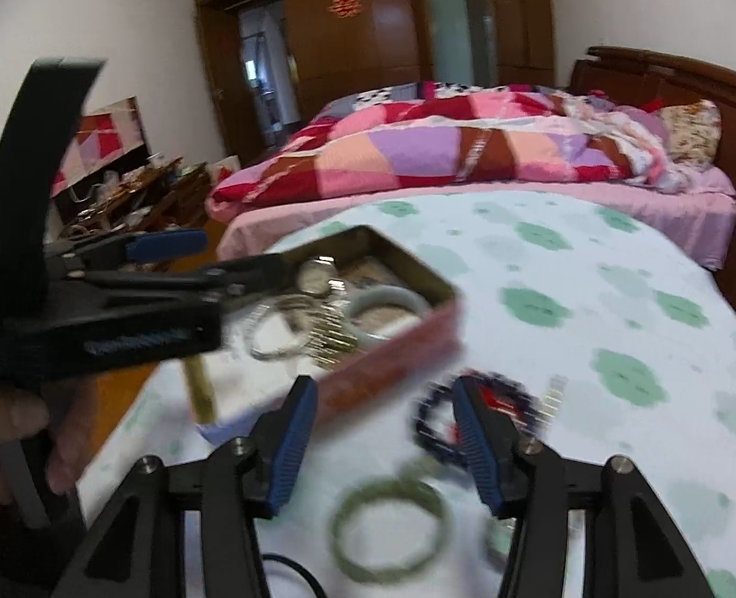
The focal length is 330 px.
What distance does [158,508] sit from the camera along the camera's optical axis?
0.053 m

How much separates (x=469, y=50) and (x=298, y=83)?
2046 mm

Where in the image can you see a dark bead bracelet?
(444, 417)

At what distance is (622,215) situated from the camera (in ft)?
1.087

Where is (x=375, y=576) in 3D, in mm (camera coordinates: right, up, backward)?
(2, -146, -126)

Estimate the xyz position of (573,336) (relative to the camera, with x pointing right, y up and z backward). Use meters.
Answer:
(0.168, -0.030, -0.228)

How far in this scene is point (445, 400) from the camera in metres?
0.208

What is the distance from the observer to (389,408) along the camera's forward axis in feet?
0.702

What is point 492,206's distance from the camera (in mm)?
400

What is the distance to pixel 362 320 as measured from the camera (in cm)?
28.1

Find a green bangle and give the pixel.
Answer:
(391, 529)

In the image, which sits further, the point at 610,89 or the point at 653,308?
the point at 610,89

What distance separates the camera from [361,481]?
175 millimetres

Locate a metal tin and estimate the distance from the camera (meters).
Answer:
(391, 363), 0.211 meters

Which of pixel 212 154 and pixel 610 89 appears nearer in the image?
pixel 610 89

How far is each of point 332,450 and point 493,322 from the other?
0.163 metres

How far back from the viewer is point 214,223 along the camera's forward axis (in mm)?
2105

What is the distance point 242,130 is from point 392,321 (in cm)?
384.8

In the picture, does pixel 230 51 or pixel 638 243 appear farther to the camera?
pixel 230 51

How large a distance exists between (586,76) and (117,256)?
288.5 cm

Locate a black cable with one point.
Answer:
[313,583]
